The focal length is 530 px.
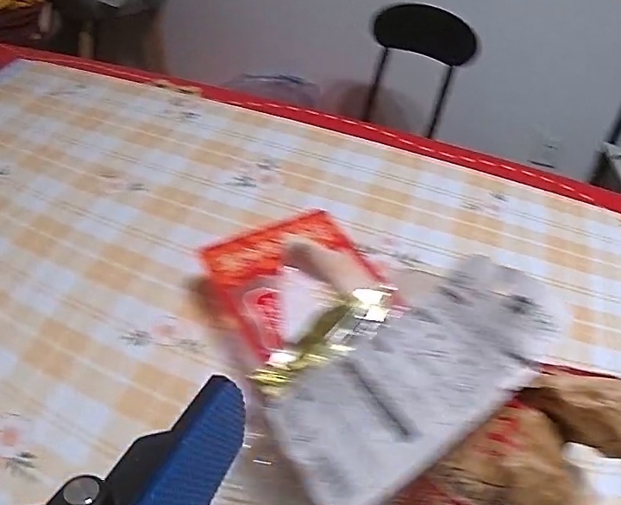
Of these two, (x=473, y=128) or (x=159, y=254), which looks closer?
(x=159, y=254)

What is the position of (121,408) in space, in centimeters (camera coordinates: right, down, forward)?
(-15.0, 11.7, 37.9)

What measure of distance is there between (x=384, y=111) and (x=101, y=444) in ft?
4.410

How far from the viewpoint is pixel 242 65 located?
4.952 ft

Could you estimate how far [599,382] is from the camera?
0.282 meters

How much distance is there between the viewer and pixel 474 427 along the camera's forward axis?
276mm

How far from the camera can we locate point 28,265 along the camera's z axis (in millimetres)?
477

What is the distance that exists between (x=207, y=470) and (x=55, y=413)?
1.094 ft

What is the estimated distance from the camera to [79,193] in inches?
21.99

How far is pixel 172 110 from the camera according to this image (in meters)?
0.704

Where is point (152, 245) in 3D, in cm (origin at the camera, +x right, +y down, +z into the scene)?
(-15.8, -0.6, 50.9)

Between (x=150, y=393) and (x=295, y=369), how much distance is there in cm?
13.1

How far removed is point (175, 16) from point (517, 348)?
1.493 metres

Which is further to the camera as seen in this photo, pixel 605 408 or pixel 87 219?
pixel 87 219

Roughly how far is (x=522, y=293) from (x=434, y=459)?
0.342 feet

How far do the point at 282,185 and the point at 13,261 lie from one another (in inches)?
12.17

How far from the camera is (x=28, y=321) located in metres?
0.429

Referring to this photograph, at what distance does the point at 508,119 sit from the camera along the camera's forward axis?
145.1 centimetres

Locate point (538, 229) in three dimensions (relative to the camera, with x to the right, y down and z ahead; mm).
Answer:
(258, -26, 566)

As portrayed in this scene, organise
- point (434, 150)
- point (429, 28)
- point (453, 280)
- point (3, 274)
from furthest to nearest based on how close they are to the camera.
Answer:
1. point (429, 28)
2. point (434, 150)
3. point (3, 274)
4. point (453, 280)

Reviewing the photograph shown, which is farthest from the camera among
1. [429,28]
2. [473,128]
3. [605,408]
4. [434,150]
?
[473,128]

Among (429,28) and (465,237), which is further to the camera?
(429,28)

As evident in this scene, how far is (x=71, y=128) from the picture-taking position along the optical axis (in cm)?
65.6
